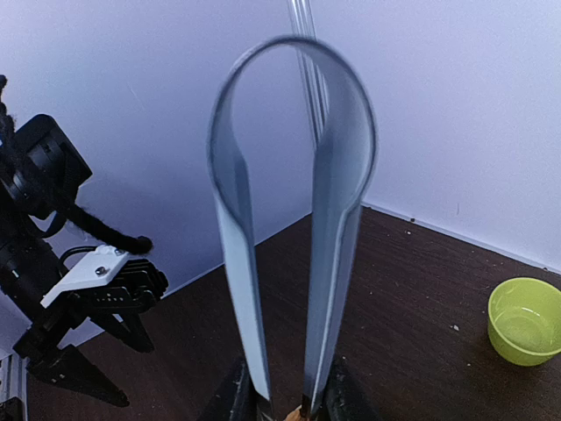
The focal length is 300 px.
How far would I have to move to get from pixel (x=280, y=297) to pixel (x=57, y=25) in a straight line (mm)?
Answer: 515mm
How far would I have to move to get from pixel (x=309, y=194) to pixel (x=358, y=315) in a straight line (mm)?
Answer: 365mm
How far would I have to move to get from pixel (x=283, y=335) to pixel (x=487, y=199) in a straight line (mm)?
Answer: 377mm
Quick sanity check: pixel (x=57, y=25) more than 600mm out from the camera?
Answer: no
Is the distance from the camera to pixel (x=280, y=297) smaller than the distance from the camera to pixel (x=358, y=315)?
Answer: no
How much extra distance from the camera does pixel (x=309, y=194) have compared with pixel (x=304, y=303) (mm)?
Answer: 286mm
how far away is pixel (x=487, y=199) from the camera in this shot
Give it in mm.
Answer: 404mm
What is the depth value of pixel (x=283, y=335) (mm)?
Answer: 349mm
